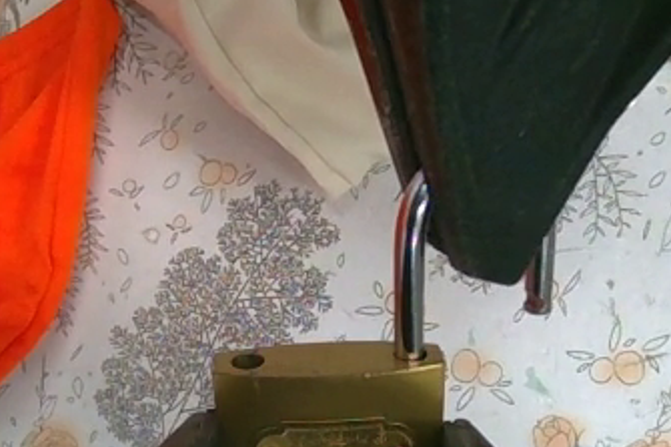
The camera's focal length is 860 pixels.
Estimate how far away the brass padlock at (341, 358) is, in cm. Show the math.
Actual size ≈ 3.6 cm
Endpoints: (212, 372), (439, 349)
Size in the image = sqrt((439 - 212)^2 + (372 - 349)^2) = 228 px
Depth = focal length * actual size / size in the image = 860 * 3.6 / 228 = 13.6 cm
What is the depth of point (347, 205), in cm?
34.8
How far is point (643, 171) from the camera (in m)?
0.324
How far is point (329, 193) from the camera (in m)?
0.349
